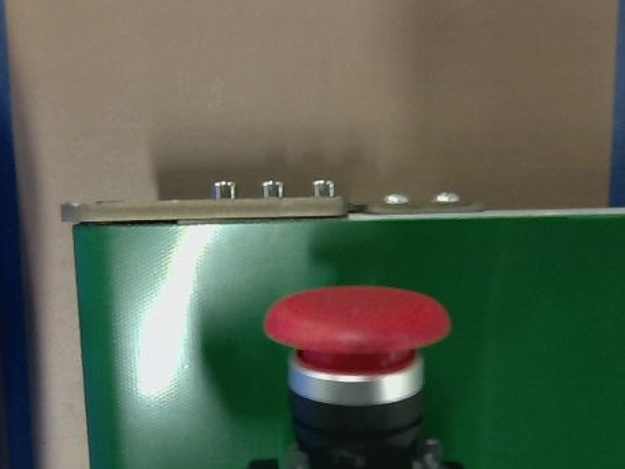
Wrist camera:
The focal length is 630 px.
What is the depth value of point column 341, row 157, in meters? 0.246 meters
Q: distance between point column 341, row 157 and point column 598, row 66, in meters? 0.104 meters
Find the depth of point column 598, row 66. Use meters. 0.245 meters
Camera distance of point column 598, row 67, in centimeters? 24.5 centimeters
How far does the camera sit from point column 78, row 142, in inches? 9.6 inches
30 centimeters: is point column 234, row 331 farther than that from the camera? Nope
